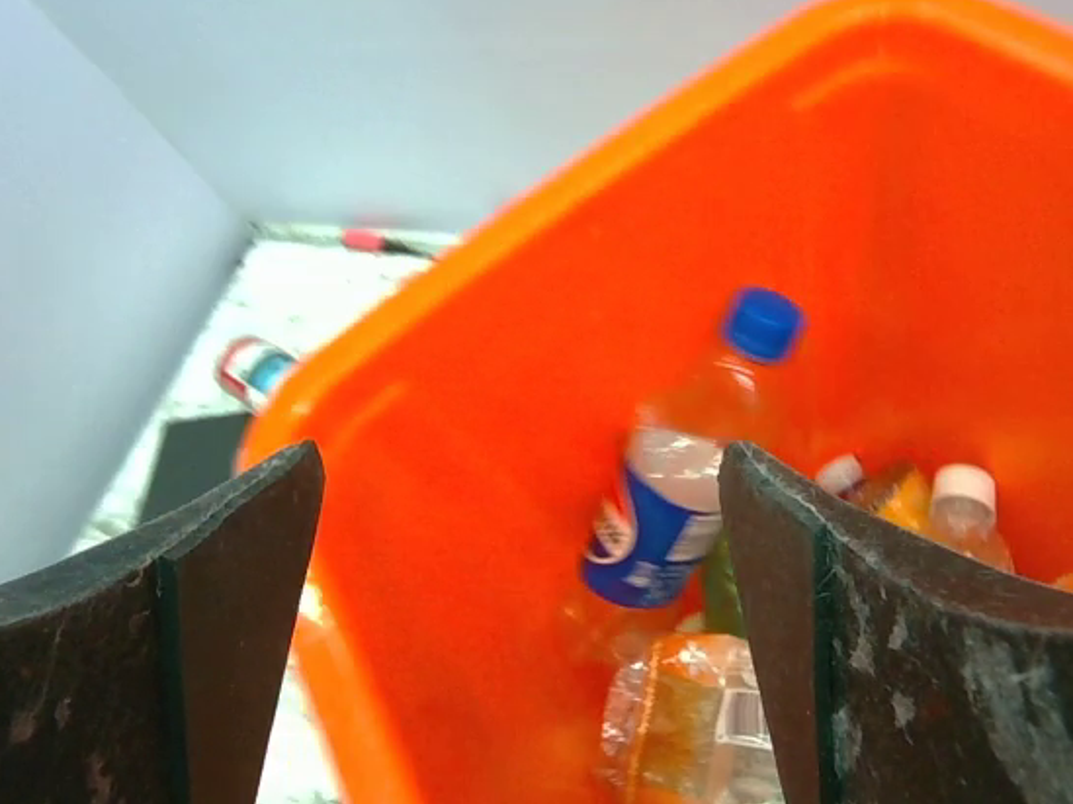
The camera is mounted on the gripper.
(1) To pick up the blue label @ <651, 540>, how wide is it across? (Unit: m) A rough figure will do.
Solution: approx. 0.05 metres
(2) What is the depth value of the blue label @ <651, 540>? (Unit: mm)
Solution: approx. 345 millimetres
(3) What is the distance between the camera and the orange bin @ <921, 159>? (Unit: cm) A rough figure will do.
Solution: approx. 30 centimetres
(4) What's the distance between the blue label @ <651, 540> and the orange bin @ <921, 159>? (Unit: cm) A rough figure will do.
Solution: approx. 19 centimetres
